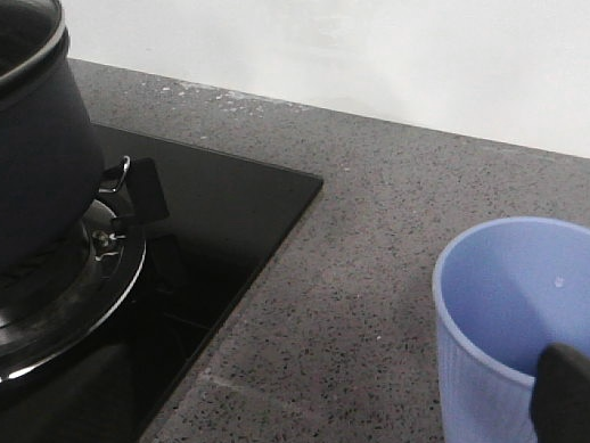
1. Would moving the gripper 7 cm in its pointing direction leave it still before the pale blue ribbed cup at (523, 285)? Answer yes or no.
yes
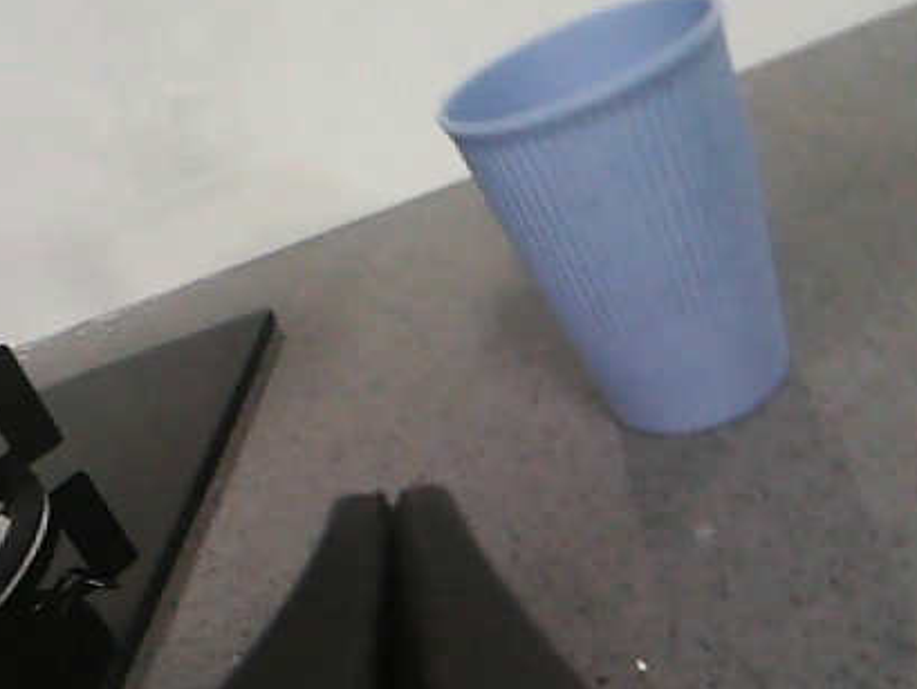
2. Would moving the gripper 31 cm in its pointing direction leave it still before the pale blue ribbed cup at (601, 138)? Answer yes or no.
no
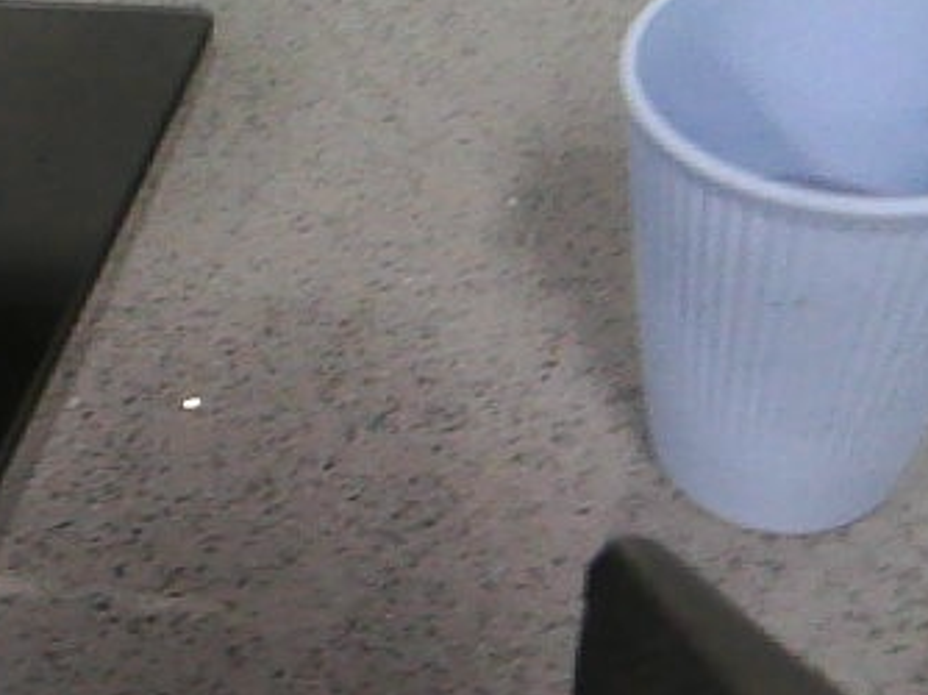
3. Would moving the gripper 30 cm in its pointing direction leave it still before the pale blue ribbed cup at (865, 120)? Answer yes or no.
no
